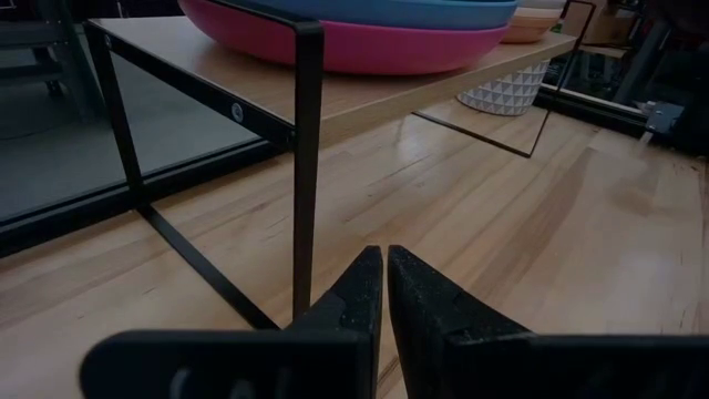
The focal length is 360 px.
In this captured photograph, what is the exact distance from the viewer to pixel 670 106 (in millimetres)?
565

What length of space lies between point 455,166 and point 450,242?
0.141 m

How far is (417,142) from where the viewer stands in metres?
0.464

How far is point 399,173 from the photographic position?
39.4 centimetres

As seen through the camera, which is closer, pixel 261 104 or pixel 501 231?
pixel 261 104

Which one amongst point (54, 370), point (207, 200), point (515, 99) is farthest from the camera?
point (515, 99)

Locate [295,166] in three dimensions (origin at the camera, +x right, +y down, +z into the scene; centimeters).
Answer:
(-2.3, -1.4, 13.6)

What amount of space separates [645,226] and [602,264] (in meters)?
0.103

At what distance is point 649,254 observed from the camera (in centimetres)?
32.0

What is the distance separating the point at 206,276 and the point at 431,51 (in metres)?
0.202

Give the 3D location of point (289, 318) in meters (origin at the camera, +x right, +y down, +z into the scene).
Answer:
(-0.043, 0.074, 0.228)

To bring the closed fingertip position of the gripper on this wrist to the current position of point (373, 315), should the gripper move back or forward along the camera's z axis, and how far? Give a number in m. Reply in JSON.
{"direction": "back", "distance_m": 0.044}

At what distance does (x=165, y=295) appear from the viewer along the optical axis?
0.761 feet

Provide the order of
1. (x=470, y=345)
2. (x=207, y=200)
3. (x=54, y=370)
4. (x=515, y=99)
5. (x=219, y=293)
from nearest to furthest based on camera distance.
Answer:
1. (x=470, y=345)
2. (x=54, y=370)
3. (x=219, y=293)
4. (x=207, y=200)
5. (x=515, y=99)

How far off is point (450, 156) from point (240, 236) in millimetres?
272

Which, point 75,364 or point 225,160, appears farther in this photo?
point 225,160

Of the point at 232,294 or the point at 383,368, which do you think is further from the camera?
the point at 232,294

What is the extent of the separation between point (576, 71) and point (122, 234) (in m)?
2.940

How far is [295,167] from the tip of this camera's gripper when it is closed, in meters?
0.053

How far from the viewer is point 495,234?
0.321 metres

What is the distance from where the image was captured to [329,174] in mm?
377

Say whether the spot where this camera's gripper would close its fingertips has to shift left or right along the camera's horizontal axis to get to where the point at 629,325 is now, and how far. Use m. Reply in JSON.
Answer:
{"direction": "right", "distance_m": 0.183}

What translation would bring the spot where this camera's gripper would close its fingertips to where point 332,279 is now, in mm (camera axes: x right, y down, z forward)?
(-27, 36, 149)

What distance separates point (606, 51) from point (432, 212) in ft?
7.574

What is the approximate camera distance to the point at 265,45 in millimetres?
157

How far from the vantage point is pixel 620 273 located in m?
0.295

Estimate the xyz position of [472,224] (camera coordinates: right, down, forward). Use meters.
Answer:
(0.107, 0.020, 0.331)
